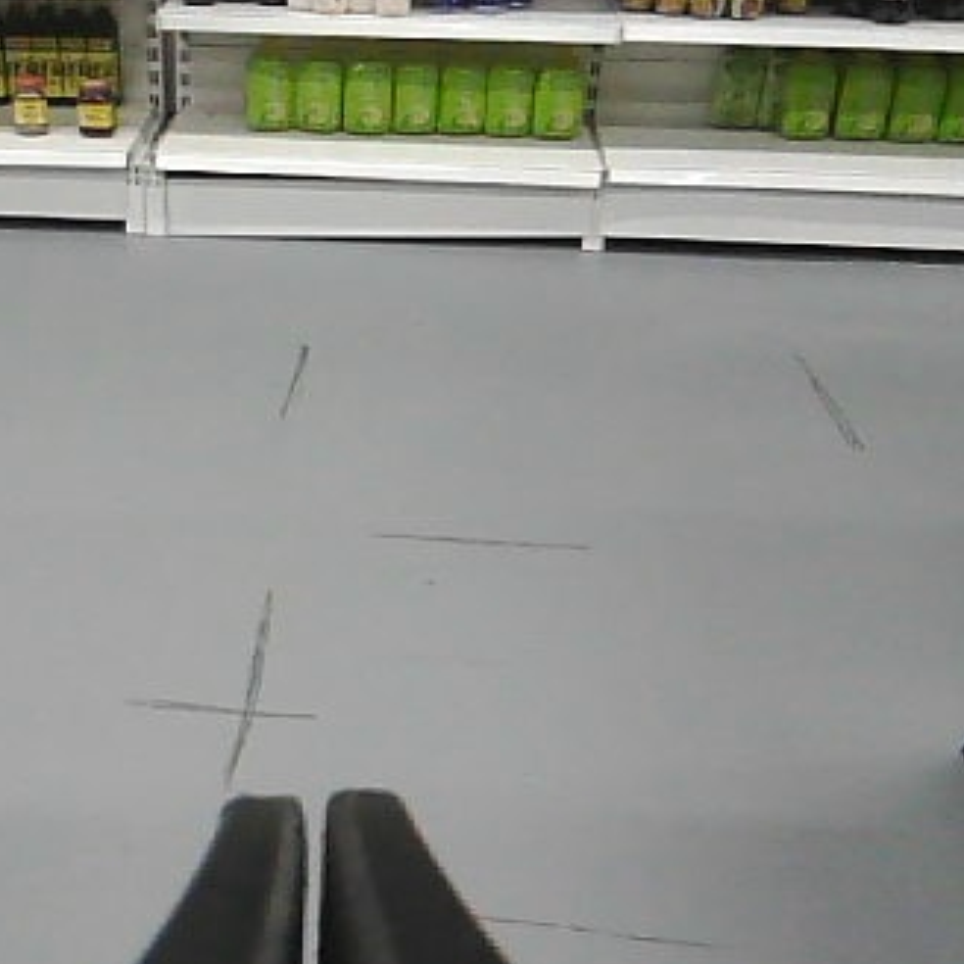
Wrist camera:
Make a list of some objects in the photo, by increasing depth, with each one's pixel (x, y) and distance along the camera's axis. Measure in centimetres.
- green bottle: [865, 101]; 299.5 cm
- small glass jar: [95, 110]; 302.2 cm
- small glass jar: [30, 113]; 302.6 cm
- white store shelf: [216, 142]; 303.0 cm

